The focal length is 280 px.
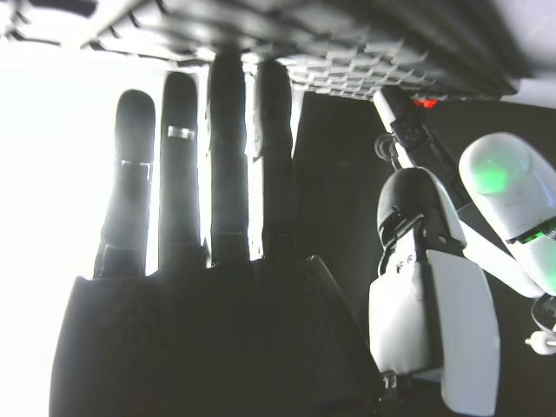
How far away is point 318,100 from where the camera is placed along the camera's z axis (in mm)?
532

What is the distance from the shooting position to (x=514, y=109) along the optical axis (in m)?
0.458

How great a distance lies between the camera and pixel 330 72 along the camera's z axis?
0.153 m

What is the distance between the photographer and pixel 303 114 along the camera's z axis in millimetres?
528

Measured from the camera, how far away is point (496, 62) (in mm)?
154

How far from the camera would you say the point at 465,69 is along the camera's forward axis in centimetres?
14.2

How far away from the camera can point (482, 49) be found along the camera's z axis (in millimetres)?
131
